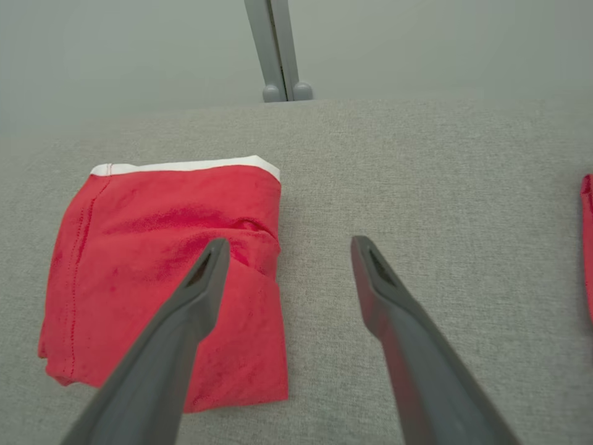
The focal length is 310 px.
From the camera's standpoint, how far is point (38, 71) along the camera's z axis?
72.5cm

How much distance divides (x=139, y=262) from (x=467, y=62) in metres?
0.637

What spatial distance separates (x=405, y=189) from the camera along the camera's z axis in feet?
0.834

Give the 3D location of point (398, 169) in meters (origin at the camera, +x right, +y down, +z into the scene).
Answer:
(0.087, -0.045, 0.268)

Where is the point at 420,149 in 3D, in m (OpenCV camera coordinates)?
(0.111, -0.065, 0.281)

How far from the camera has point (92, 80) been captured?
72.4 centimetres

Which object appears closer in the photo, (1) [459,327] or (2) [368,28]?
(1) [459,327]

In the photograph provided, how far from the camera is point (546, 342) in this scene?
0.583 ft

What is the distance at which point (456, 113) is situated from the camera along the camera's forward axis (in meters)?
0.312

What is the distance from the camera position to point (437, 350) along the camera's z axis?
0.070m

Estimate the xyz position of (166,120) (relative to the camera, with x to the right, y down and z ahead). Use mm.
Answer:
(-170, -134, 389)

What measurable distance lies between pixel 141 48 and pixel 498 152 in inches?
27.66

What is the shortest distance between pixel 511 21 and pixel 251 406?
26.11 inches

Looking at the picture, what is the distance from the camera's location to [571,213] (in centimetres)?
22.3

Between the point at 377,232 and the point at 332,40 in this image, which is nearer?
the point at 377,232

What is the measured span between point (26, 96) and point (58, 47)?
0.254 metres

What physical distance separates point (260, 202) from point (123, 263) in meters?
0.096

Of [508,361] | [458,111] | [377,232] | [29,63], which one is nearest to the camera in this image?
[508,361]

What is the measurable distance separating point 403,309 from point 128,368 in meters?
0.066

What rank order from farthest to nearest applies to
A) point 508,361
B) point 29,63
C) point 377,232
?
point 29,63
point 377,232
point 508,361

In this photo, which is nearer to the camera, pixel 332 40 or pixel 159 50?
pixel 332 40

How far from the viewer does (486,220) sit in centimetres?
22.8

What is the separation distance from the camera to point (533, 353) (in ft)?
0.575
